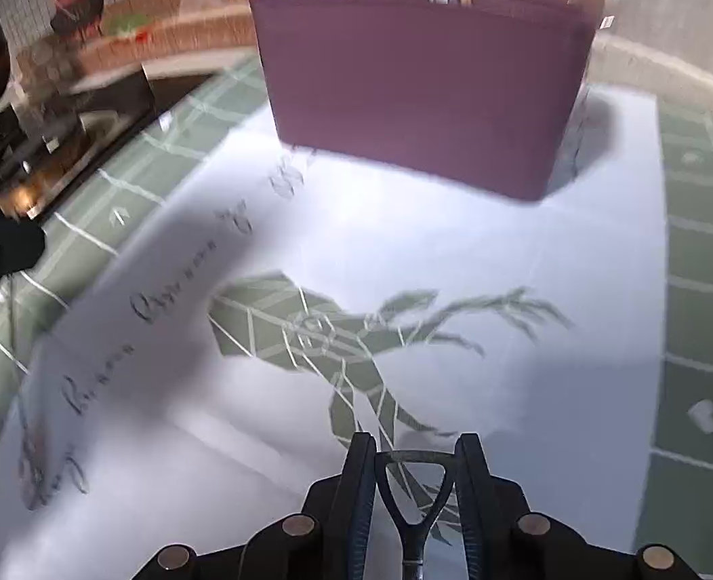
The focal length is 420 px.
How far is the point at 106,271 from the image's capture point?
224 mm

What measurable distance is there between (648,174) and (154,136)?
14.37 inches

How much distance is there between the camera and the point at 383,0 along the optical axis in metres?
0.163

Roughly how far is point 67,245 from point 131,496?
18.2 cm

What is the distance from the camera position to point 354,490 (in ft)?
0.283

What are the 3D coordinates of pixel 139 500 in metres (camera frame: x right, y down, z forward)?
(-0.093, 0.082, 0.139)

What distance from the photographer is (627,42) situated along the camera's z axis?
26.0cm

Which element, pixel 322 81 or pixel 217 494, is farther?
pixel 322 81

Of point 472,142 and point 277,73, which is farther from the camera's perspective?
point 277,73

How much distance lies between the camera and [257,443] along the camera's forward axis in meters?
0.151

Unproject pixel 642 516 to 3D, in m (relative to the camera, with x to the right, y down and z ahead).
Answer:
(0.104, 0.082, 0.110)

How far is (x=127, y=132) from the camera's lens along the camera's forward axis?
1.065ft

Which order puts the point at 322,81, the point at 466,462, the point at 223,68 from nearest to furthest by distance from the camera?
the point at 466,462
the point at 322,81
the point at 223,68

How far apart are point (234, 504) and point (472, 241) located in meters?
0.161

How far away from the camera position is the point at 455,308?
0.179 meters

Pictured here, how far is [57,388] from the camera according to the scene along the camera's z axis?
175 millimetres

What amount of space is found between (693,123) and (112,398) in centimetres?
43.2
